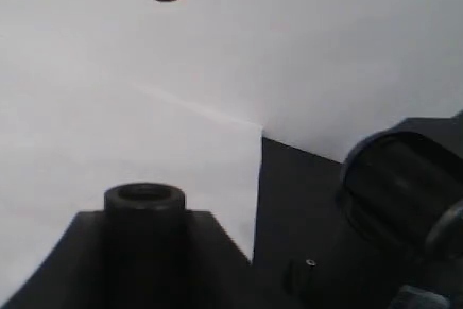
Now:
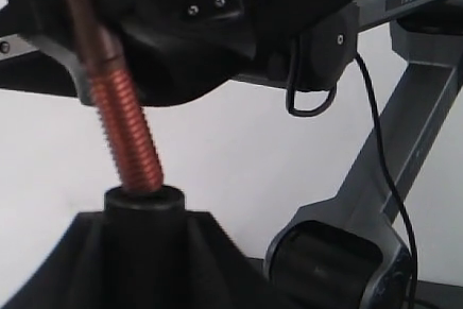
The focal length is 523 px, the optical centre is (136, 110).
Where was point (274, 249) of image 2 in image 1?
[360, 149]
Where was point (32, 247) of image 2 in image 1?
[92, 97]
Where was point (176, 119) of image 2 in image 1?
out of view
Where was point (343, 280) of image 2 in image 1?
[428, 198]
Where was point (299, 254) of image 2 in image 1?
[384, 162]
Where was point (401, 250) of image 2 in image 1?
out of view
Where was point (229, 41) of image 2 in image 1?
moved
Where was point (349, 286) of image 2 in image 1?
[434, 205]
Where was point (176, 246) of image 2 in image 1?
on the gripper
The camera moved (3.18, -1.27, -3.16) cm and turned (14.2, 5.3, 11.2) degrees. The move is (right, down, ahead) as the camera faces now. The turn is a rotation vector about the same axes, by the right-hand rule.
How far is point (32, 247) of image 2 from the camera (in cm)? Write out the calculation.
Same point in image 1: (92, 97)
Lens distortion: small
Corrected for the turn = (92, 97) rotated by (-14.2, -5.3, -11.2) degrees = (52, 243)
Disparity in x = 52 - 32 = 20 px
Pixels from centre = 52 - 136 = -84 px
Depth = (focal length * move right - pixels from centre * move ahead) / disparity = (523 * 3.18 - (-84) * (-3.16)) / 20 = (1663.14 - 265.44) / 20 = 1397.7 / 20 = 69.9 cm
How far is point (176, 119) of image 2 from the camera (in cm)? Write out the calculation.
Same point in image 1: out of view, so can't triangulate
Estimated depth ≈ 74.2 cm
